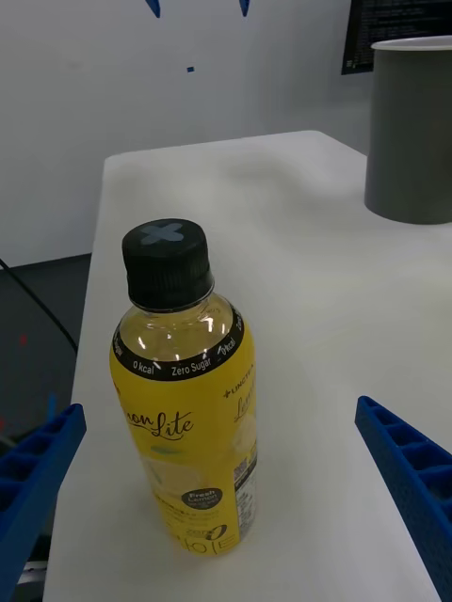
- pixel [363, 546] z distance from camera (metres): 0.23
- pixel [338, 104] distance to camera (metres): 1.89
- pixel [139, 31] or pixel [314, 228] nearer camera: pixel [314, 228]
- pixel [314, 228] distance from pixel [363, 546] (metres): 0.45
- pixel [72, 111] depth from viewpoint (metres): 1.62
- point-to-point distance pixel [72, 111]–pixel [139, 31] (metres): 0.43
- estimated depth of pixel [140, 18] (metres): 1.49
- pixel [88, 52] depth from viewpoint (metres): 1.51
